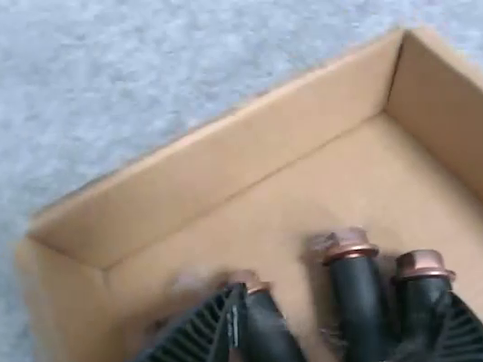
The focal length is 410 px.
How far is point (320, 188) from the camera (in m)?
0.17
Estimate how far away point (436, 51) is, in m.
0.14
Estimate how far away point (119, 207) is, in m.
0.14
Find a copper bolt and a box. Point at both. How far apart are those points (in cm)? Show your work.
Copper bolt: at (415, 263), depth ≈ 13.5 cm
Box: at (393, 141), depth ≈ 17.5 cm
Offset across the image ≈ 4.8 cm
Depth offset = 17.5 - 13.5 = 4.0 cm
Straight-line distance = √(offset across the image² + depth offset²) = √(4.8² + 4.0²) = 6.2 cm
